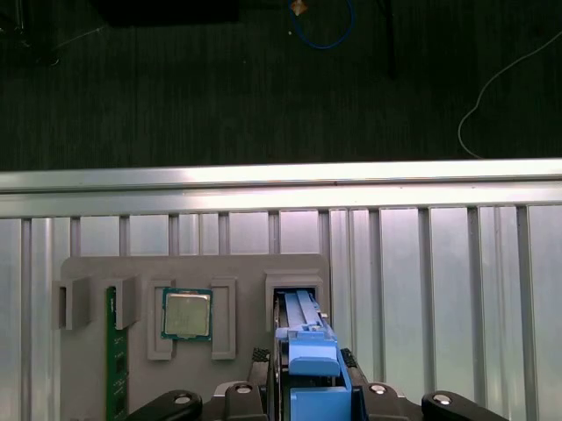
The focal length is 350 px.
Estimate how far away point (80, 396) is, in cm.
26.1
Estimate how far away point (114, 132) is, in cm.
109.6
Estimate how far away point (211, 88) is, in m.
1.102
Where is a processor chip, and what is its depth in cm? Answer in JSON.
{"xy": [186, 306], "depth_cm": 25.1}
